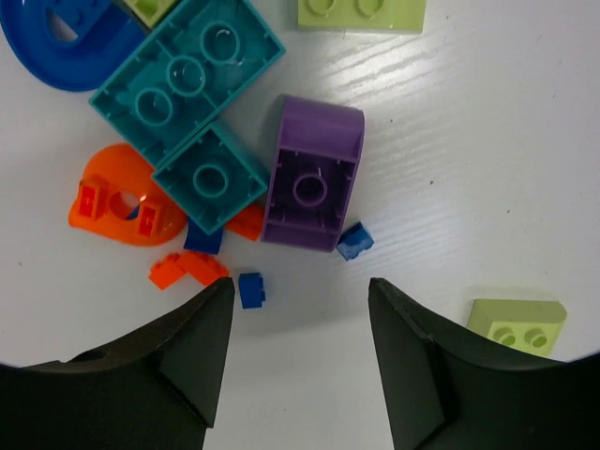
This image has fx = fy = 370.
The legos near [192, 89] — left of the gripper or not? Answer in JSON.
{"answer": true}
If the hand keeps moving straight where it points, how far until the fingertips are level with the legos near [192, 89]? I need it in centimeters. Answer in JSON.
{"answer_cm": 4.1}
